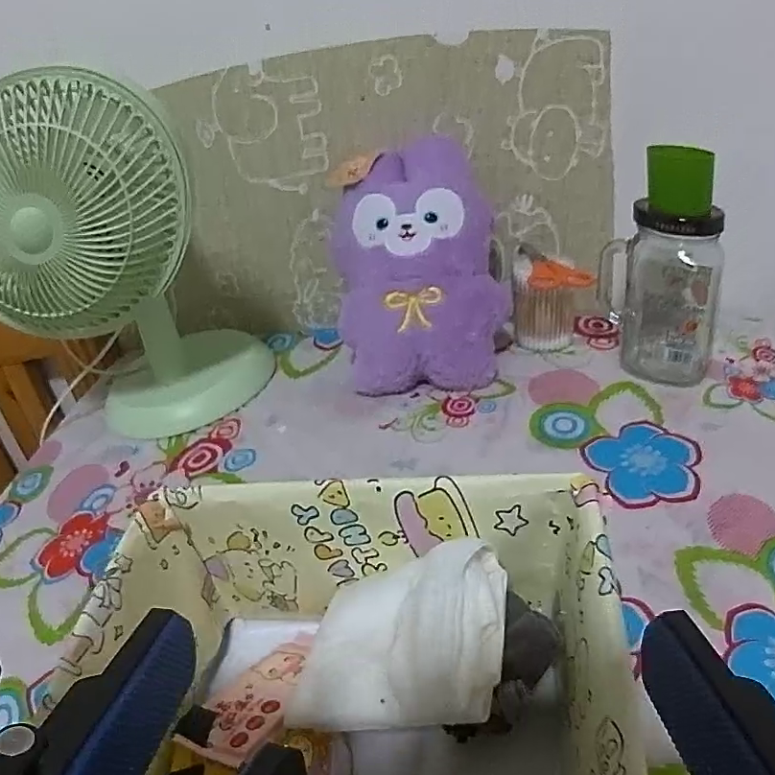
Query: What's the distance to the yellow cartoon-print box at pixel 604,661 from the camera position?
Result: About 16.8 centimeters
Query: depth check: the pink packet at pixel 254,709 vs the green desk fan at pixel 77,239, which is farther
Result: The green desk fan
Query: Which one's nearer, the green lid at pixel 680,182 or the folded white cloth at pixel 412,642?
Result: The folded white cloth
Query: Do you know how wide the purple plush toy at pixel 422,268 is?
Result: About 13.4 centimeters
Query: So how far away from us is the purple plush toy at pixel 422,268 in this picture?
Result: About 44.0 centimeters
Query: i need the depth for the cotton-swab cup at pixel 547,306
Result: About 48.5 centimeters
